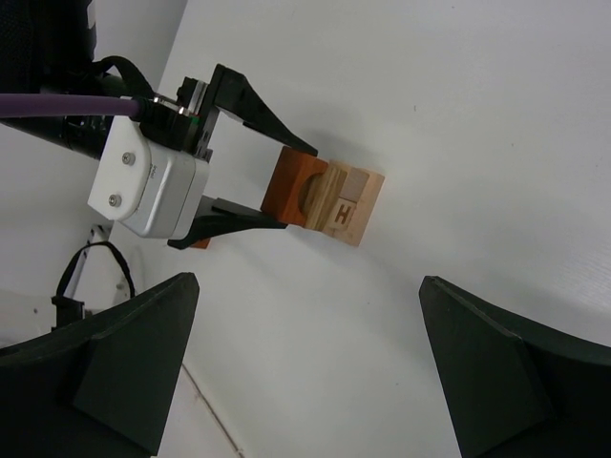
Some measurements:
Query: In terms of distance from the camera, by what margin does pixel (30, 153) exceed pixel (417, 150)? Use inches. Answer in a sentence.
Result: Taking pixel (417, 150) as the reference, pixel (30, 153) is farther away by 15.7 inches.
Query: How do pixel (178, 412) and pixel (82, 353) compare, which is closer to the camera? Answer in a sentence.
Result: Between pixel (178, 412) and pixel (82, 353), the one more in the foreground is pixel (82, 353).
Query: How far from the camera would you say pixel (334, 317) is? Use inches. Tell me briefly.
Result: The camera depth at pixel (334, 317) is 15.2 inches.
Query: How far away from the viewer does pixel (201, 77) sit? Use inches. Tell me briefly.
Result: Along the camera's viewing axis, pixel (201, 77) is 25.0 inches out.
Query: Distance, pixel (178, 412) to pixel (30, 153)? Use inches. Tell me briefly.
Result: As the crow flies, pixel (178, 412) to pixel (30, 153) is 23.7 inches.
